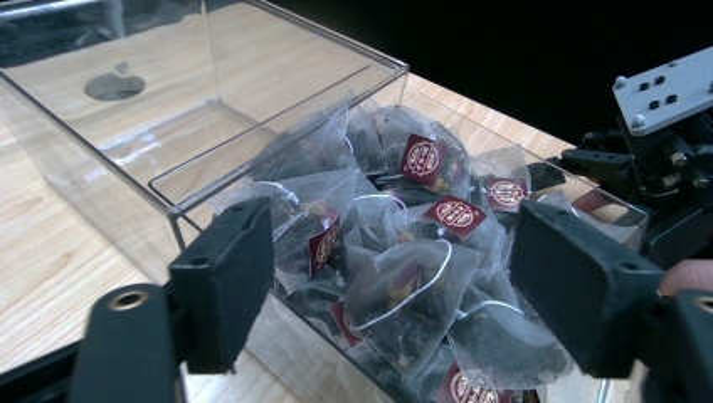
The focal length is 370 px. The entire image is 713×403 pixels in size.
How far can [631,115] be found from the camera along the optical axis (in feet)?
0.65

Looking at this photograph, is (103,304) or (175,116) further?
(175,116)

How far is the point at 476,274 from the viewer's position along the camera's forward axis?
135mm

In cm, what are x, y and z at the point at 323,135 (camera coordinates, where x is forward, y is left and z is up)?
(16.4, 1.5, 3.0)

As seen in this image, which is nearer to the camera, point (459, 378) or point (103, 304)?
point (103, 304)

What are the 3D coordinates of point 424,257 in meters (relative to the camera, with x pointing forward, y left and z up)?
(0.127, -0.024, -0.019)

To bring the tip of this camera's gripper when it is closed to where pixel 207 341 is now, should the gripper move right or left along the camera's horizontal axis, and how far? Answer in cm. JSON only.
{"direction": "left", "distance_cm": 3.8}

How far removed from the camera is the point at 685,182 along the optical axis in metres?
0.20

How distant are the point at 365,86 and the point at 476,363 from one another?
0.14 m

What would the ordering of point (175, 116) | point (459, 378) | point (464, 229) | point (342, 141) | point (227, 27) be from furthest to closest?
point (175, 116) > point (227, 27) > point (342, 141) > point (464, 229) > point (459, 378)

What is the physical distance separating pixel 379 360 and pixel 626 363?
70mm

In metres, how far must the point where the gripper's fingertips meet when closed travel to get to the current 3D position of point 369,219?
0.04

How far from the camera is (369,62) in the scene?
0.719 ft

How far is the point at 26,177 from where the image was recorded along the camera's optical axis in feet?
0.85

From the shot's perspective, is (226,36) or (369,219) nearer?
(369,219)

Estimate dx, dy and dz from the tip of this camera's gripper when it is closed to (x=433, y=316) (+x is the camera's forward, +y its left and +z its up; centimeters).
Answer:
(1.2, -1.7, -3.2)

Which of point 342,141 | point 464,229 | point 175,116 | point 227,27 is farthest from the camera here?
point 175,116

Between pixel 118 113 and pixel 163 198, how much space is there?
0.21 m

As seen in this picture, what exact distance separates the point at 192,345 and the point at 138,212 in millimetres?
94

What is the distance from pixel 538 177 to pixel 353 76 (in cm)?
11.5

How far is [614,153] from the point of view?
264 millimetres

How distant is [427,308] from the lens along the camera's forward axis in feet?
0.41

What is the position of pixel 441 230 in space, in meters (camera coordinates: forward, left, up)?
(0.141, -0.033, -0.011)

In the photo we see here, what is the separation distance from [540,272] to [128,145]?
1.026ft

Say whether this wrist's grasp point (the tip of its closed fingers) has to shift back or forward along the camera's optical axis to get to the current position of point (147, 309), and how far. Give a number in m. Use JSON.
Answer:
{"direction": "back", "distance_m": 0.052}

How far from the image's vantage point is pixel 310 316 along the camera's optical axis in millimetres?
125

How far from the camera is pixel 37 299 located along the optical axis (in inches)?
7.96
